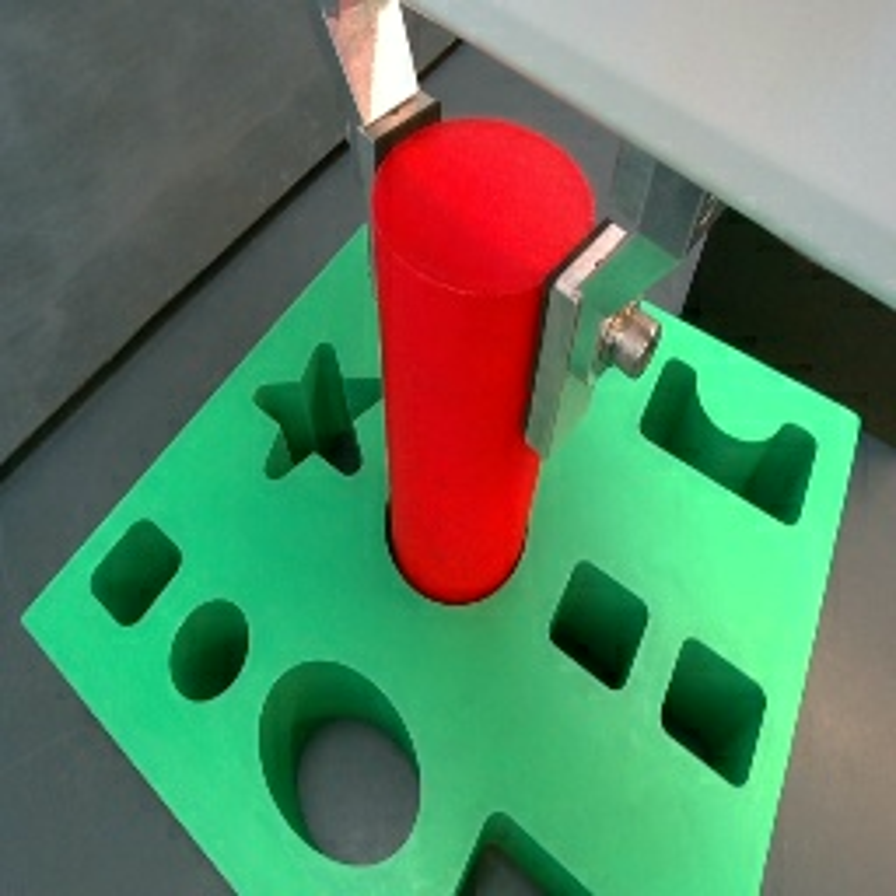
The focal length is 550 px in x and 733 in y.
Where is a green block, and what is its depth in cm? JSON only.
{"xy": [621, 715], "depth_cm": 16.3}
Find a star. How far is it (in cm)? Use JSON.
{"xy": [320, 411], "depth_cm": 24.2}
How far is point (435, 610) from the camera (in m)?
0.178
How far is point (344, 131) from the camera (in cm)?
40.1
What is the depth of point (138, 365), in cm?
31.3
